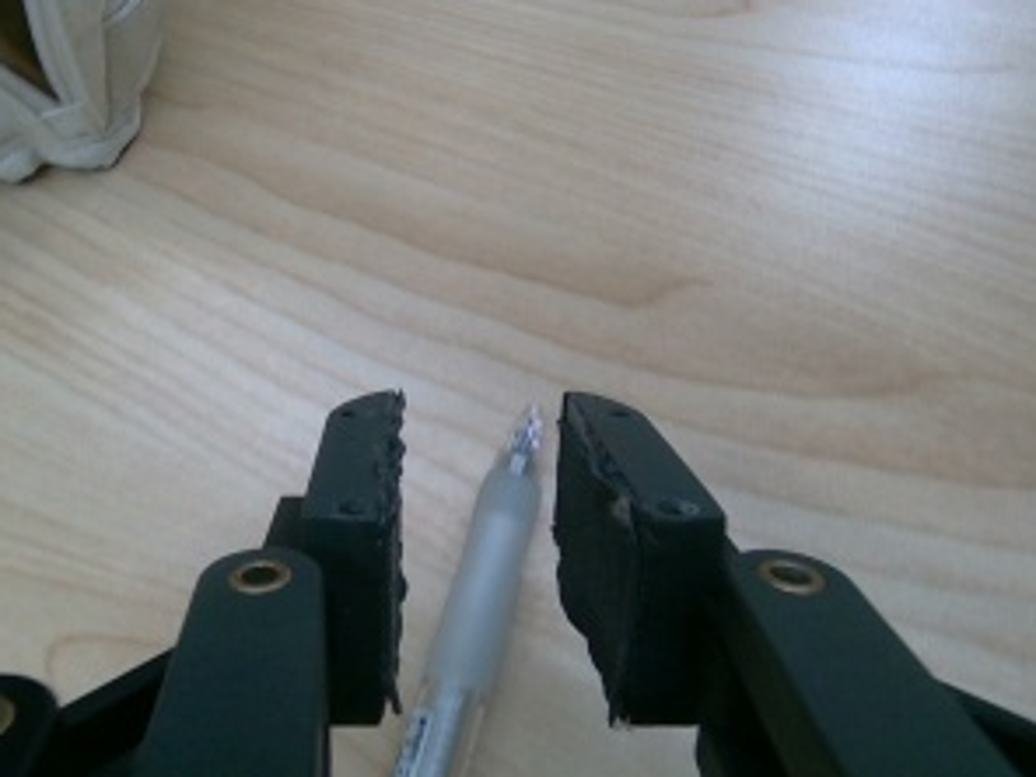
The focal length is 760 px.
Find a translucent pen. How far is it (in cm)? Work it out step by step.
Pixel: (474, 586)
Opposite edges: (441, 612), (508, 632)
Size in pixels = sqrt((508 - 441)^2 + (632 - 612)^2) = 70 px
Physical size: about 1.2 cm
Distance from the camera = focal length * physical size / size in pixels = 760 * 1.2 / 70 = 13.0 cm
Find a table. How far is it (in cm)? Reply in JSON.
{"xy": [813, 201], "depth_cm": 17.4}
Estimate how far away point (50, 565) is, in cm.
14.7
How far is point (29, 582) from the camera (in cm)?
14.6
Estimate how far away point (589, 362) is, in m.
0.160
